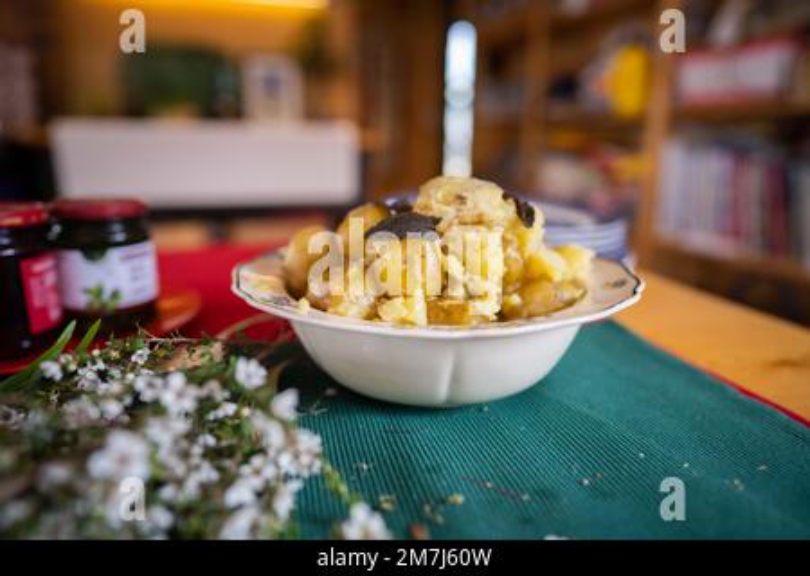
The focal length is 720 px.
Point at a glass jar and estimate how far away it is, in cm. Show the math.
Location: (107, 261)
Edge pixels: (90, 200), (125, 330)
Apparent span = sqrt((125 - 90)^2 + (330 - 200)^2) = 135 px
Actual span ≈ 9.6 cm
Depth = focal length * actual span / apparent span = 720 * 9.6 / 135 = 51.2 cm
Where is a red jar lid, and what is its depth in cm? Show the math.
Location: (99, 207)
Edge pixels: (51, 207), (144, 207)
Apparent span = 144 - 51 = 93 px
Actual span ≈ 6.6 cm
Depth = focal length * actual span / apparent span = 720 * 6.6 / 93 = 51.1 cm
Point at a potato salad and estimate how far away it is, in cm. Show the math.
Location: (436, 260)
Edge pixels: (285, 263), (591, 256)
Apparent span = sqrt((591 - 285)^2 + (263 - 256)^2) = 306 px
Actual span ≈ 17.9 cm
Depth = focal length * actual span / apparent span = 720 * 17.9 / 306 = 42.1 cm
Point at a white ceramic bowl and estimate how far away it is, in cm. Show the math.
Location: (434, 348)
Edge pixels: (233, 290), (636, 301)
Apparent span = sqrt((636 - 233)^2 + (301 - 290)^2) = 403 px
Actual span ≈ 23.2 cm
Depth = focal length * actual span / apparent span = 720 * 23.2 / 403 = 41.4 cm
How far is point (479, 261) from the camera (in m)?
0.413
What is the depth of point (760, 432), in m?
0.417
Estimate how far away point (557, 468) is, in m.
0.383
